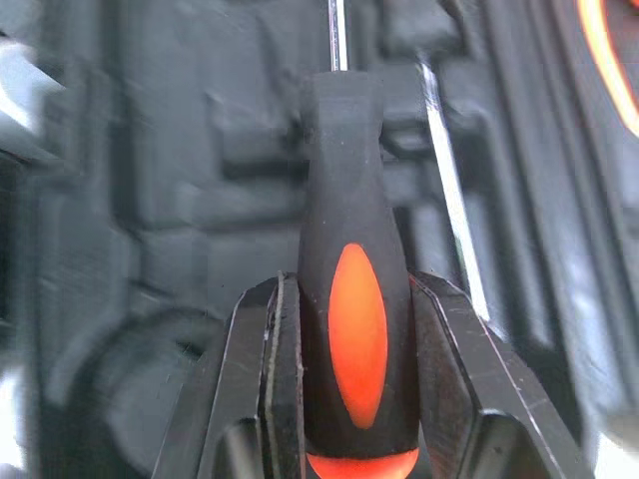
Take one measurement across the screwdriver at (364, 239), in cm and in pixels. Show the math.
Real size: about 2.0 cm
Edges: (301, 242), (399, 238)
Size in the image = sqrt((399 - 301)^2 + (242 - 238)^2) = 98 px
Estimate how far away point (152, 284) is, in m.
0.116
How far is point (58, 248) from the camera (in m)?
0.116
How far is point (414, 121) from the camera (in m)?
0.119
